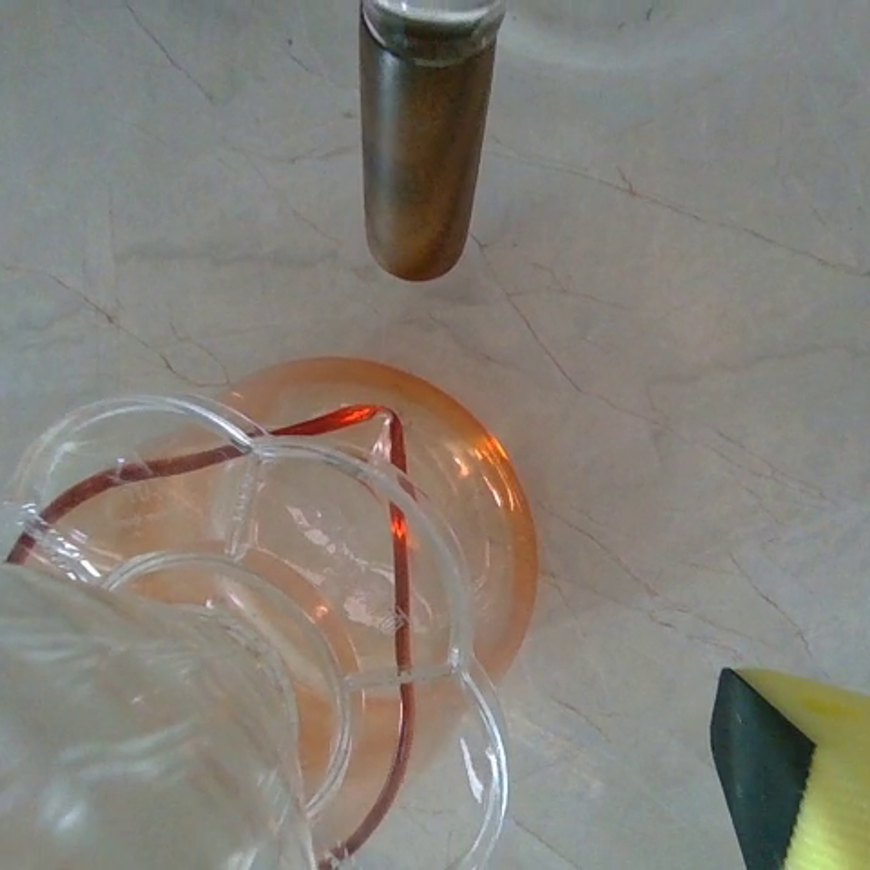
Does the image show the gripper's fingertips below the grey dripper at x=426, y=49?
Yes
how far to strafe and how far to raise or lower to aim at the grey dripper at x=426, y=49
5 millimetres left; 77 millimetres up
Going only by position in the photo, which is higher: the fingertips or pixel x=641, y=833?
The fingertips
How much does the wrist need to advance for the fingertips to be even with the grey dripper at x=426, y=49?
Approx. 43 millimetres
